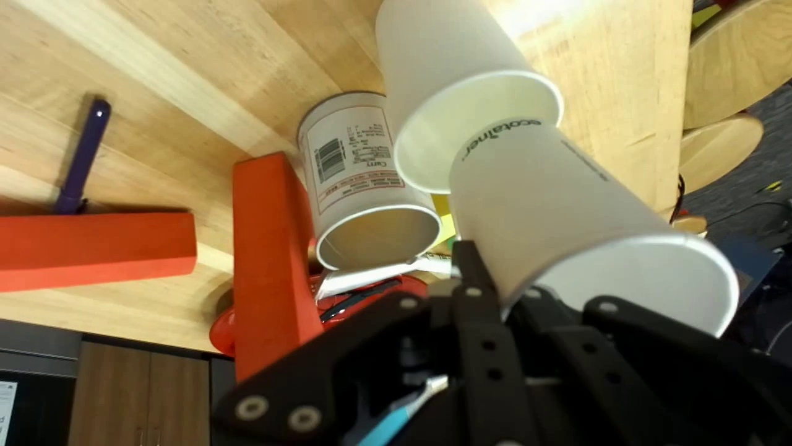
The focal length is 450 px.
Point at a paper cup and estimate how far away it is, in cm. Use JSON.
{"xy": [380, 199], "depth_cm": 23.7}
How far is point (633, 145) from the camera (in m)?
0.408
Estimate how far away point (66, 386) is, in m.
2.213
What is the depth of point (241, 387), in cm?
8.9
